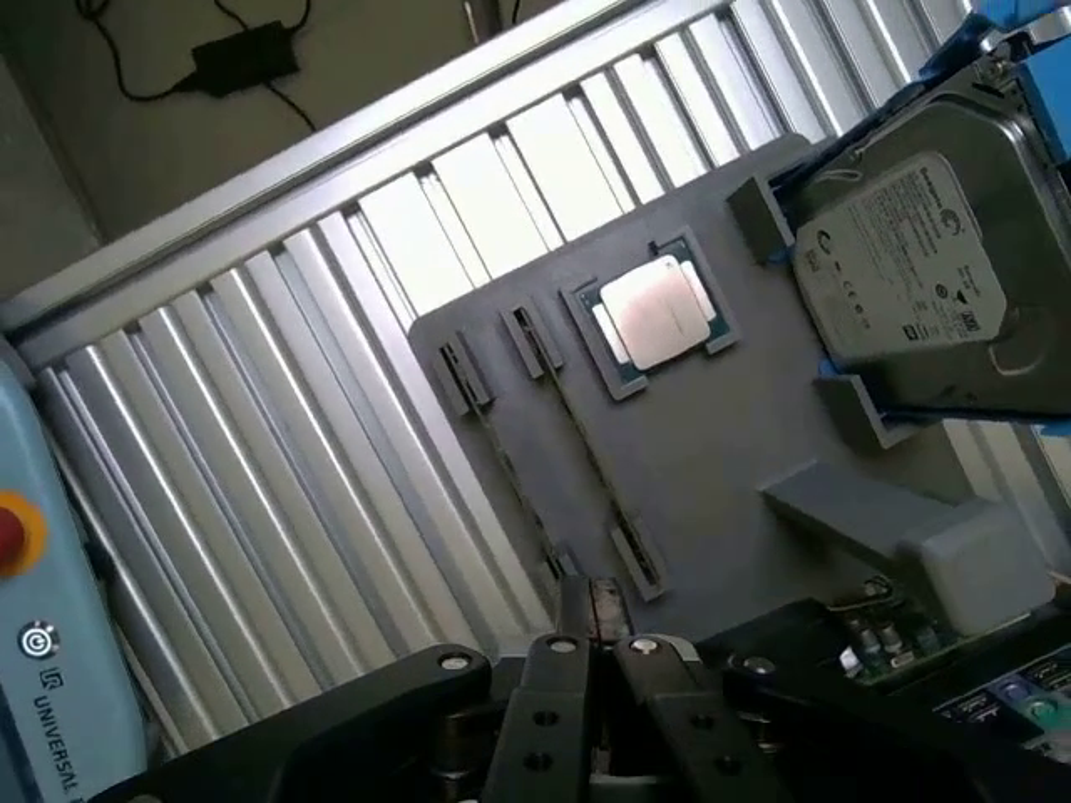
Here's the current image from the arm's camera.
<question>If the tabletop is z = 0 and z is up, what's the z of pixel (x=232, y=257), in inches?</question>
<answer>0.0</answer>
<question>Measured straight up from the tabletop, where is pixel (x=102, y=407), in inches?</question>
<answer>0.0</answer>
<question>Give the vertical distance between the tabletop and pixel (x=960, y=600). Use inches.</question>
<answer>5.5</answer>
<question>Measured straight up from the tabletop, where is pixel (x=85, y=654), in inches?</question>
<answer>1.6</answer>
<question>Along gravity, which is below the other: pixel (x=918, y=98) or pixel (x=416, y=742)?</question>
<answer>pixel (x=918, y=98)</answer>
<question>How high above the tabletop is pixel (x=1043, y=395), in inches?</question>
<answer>4.7</answer>
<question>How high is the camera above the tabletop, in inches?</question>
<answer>12.4</answer>
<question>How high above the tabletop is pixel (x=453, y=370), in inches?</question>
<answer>1.0</answer>
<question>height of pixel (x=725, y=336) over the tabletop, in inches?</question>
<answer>0.6</answer>
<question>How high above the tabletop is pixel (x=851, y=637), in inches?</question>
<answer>2.5</answer>
